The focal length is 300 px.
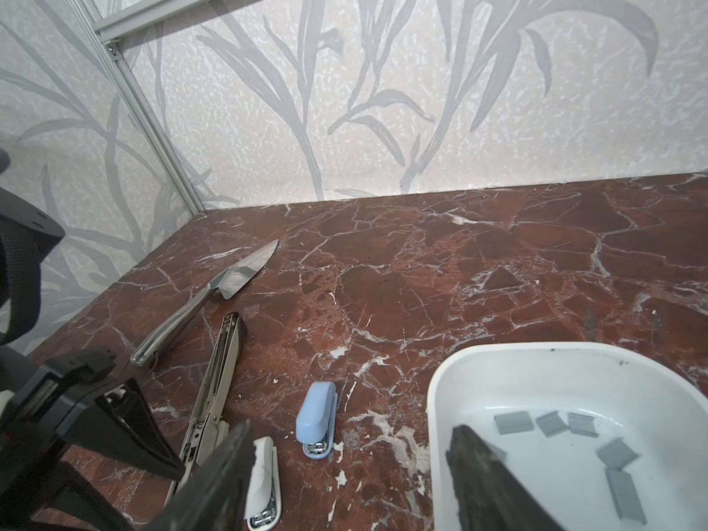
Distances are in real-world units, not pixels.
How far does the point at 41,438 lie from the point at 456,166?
630mm

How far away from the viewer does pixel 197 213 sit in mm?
804

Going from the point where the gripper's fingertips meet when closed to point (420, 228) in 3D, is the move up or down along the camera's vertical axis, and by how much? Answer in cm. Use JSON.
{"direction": "up", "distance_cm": 10.9}

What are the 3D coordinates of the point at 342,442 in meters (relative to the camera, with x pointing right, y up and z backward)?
(-0.011, -0.153, -0.275)

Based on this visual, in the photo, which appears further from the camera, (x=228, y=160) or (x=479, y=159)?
(x=228, y=160)

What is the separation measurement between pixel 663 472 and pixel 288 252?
49.7cm

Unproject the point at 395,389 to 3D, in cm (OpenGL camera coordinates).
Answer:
(4.2, -11.7, -30.3)

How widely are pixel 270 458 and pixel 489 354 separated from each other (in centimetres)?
20.2

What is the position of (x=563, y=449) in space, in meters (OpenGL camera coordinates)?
(0.161, -0.132, -0.232)

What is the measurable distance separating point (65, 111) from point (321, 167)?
518 mm

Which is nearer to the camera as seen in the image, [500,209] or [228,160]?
[500,209]

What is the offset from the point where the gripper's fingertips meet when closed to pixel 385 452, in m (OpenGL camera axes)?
(0.031, -0.101, -0.167)

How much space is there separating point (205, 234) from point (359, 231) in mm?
385

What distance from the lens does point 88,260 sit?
0.62 m

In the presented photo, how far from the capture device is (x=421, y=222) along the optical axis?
519 mm

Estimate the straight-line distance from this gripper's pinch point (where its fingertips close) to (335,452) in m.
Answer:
0.21

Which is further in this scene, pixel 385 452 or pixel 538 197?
pixel 538 197

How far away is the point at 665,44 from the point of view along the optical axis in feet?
1.38

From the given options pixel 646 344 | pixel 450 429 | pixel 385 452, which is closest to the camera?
pixel 450 429

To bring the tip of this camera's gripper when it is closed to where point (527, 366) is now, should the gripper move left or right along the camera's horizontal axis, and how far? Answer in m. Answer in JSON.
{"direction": "right", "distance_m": 0.141}

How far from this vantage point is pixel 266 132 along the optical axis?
668 mm

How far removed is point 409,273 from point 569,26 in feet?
1.32

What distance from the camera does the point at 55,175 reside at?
574 mm

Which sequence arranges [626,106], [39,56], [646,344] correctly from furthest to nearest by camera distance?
[39,56] → [626,106] → [646,344]

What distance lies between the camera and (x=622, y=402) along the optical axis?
0.744ft

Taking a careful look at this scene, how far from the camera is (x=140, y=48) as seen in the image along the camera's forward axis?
0.64 m

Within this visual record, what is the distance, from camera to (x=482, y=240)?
447 millimetres
